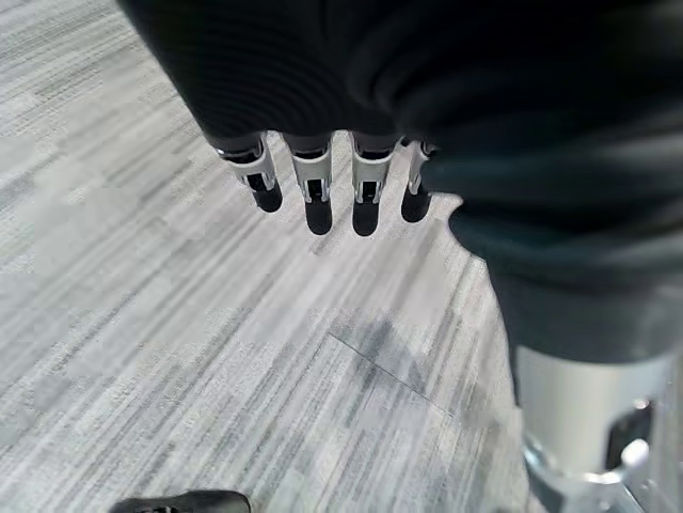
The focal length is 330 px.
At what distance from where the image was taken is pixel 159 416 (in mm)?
461

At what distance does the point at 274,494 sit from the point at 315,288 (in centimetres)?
32.0

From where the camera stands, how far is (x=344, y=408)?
556 millimetres

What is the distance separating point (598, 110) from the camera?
37mm

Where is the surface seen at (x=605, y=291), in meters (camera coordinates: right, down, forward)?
(0.037, 0.002, 0.048)

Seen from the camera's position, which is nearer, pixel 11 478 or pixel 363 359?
pixel 11 478

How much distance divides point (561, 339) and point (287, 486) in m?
0.540

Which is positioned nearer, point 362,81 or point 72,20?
point 362,81

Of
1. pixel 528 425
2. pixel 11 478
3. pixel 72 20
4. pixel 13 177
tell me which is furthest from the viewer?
pixel 72 20

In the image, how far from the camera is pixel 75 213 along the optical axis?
0.496 meters

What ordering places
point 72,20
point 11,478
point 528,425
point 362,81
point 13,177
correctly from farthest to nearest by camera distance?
1. point 72,20
2. point 13,177
3. point 11,478
4. point 528,425
5. point 362,81

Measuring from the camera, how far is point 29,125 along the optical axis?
0.503 m

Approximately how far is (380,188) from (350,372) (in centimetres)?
47.2

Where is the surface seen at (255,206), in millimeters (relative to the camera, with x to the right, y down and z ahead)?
(-170, -128, 610)

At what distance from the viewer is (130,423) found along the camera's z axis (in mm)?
446

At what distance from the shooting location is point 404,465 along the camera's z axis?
563 millimetres

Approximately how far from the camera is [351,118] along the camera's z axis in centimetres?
6.6

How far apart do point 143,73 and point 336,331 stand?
1.905 feet

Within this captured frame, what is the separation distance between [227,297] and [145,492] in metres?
0.276

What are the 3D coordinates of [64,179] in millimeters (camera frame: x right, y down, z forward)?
(-428, -148, 503)

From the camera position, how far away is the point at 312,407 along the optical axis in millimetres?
538

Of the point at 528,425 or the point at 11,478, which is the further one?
the point at 11,478

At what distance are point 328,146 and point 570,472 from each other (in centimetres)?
11.5
